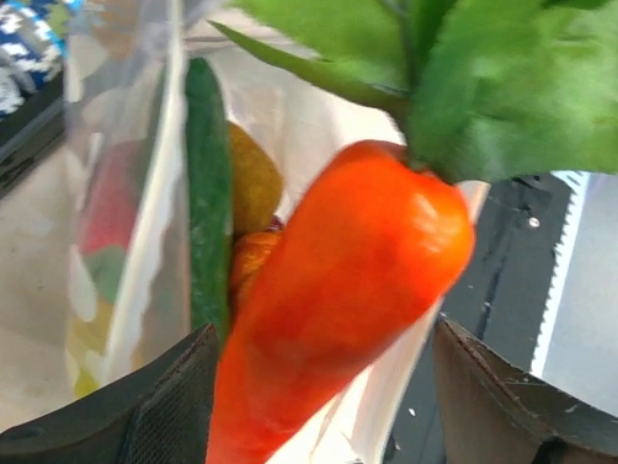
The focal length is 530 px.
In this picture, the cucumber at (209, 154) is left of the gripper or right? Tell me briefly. Hmm, left.
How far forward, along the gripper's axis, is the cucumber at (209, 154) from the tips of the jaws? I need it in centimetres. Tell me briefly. Still 10.7 centimetres.
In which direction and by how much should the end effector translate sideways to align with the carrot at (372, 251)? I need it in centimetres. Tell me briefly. 0.9 centimetres right.
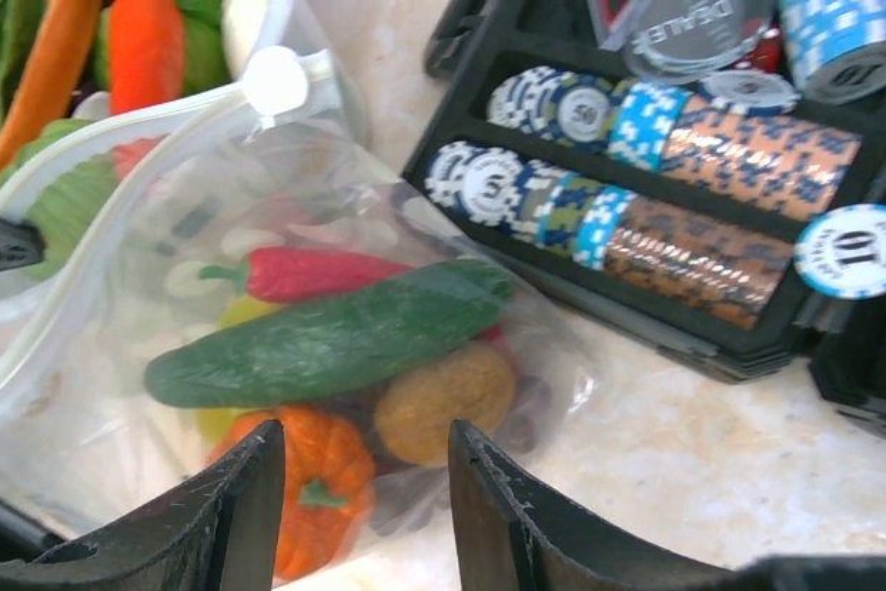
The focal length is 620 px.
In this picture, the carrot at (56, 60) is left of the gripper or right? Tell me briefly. Hmm, left.
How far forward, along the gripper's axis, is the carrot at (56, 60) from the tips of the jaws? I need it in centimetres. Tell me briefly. Still 31.0 centimetres.
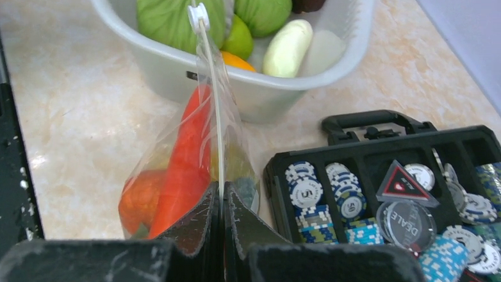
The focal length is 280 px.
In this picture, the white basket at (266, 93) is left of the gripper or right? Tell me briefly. Hmm, right.
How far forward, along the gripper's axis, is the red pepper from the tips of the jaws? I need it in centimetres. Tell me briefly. Still 1.0 centimetres.
